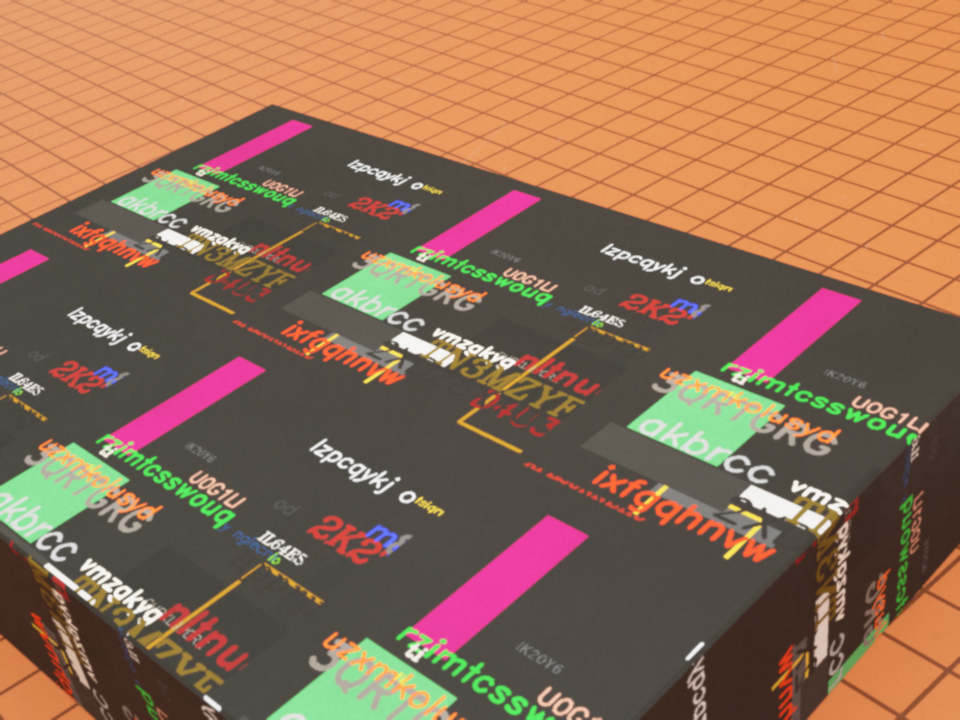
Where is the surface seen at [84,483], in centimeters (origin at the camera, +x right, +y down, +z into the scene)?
(-9.1, 2.8, 30.3)

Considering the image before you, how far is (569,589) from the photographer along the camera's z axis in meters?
0.256

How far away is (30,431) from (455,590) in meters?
0.127

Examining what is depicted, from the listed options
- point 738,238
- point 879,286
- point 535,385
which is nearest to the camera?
point 535,385

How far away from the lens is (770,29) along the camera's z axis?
0.620 metres

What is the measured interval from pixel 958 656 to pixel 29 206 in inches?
16.45

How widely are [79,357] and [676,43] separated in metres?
0.367

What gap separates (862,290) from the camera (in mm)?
330

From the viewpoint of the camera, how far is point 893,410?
0.289 m

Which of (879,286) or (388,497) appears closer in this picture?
(388,497)

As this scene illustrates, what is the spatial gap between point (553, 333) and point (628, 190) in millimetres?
186

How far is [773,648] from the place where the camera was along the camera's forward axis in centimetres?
26.2

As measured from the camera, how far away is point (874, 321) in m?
0.318

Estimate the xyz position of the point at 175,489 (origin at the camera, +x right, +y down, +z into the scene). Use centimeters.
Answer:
(-6.9, 2.9, 29.7)

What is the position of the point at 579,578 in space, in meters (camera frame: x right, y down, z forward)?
(0.019, 0.043, 0.258)

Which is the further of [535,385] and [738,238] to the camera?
[738,238]

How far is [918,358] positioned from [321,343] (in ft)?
0.482

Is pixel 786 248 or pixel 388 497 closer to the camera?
pixel 388 497

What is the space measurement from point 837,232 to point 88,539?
11.18 inches

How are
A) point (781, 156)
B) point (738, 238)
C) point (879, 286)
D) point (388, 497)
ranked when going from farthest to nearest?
point (781, 156), point (738, 238), point (879, 286), point (388, 497)

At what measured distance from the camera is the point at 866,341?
0.312 m

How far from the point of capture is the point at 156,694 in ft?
0.869

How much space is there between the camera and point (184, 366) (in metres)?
0.339
